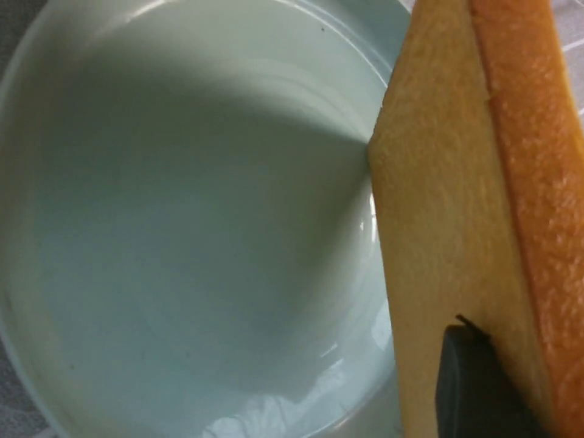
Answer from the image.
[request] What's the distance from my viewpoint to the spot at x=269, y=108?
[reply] 7.5 in.
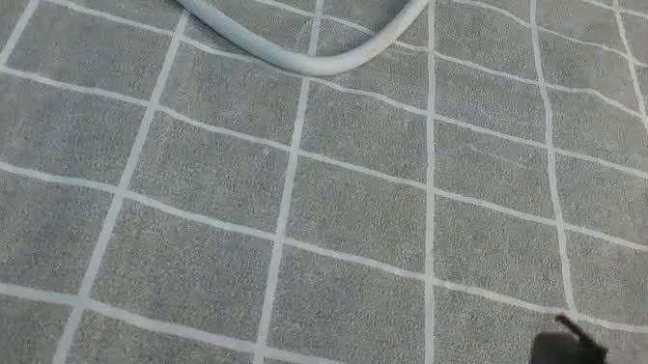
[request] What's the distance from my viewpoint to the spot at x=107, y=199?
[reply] 9.5 in.
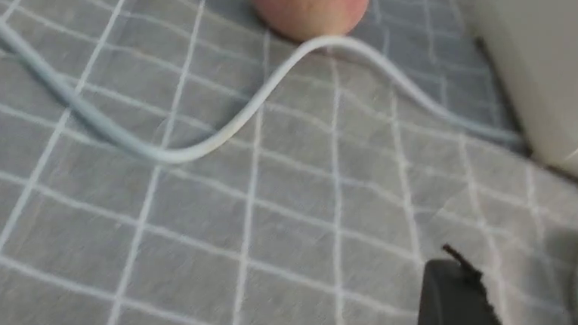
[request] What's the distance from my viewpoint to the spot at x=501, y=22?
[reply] 21.6 in.
